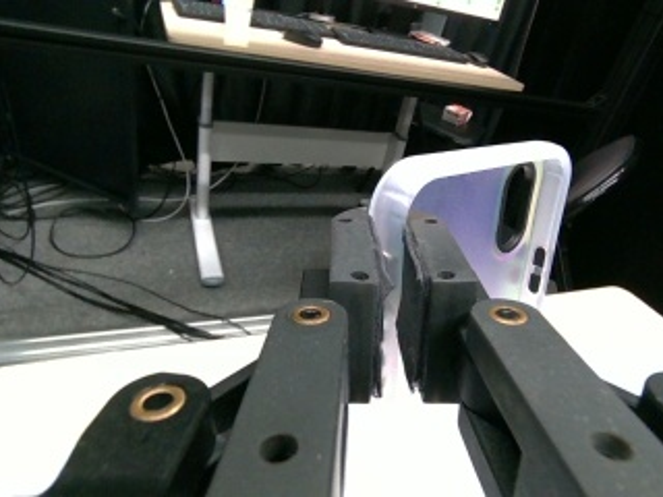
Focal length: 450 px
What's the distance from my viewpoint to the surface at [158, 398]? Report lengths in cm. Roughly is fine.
It's roughly 6 cm from the lens.
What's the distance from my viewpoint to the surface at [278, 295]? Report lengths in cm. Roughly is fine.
It's roughly 148 cm from the lens.
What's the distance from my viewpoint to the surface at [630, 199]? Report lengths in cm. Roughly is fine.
It's roughly 130 cm from the lens.
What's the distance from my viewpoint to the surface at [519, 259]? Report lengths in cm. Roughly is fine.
It's roughly 18 cm from the lens.
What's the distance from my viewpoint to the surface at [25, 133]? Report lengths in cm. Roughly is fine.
It's roughly 154 cm from the lens.
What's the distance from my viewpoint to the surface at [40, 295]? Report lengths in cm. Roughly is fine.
It's roughly 131 cm from the lens.
